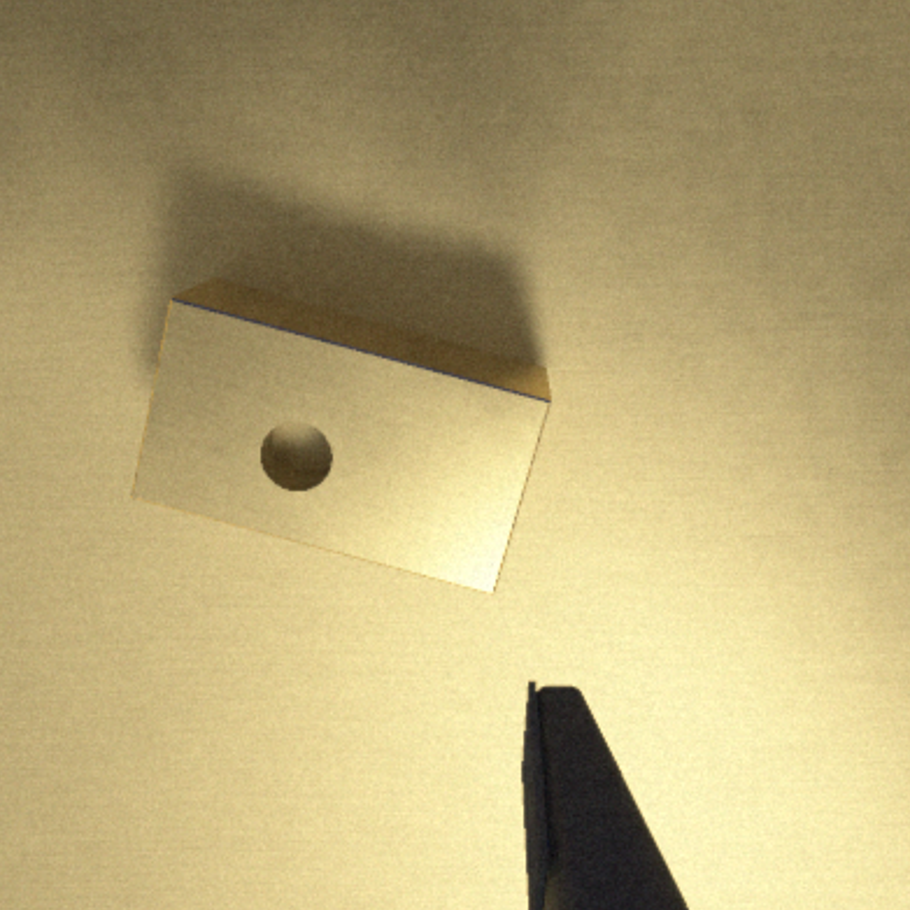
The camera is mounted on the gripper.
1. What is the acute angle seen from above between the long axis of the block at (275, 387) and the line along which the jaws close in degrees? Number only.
13
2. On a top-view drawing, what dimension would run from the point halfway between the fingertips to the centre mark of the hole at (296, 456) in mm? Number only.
19
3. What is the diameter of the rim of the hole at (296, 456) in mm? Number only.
14
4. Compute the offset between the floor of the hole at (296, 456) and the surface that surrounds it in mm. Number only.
11
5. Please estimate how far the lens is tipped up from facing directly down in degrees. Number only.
16
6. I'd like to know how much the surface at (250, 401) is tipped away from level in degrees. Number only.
0
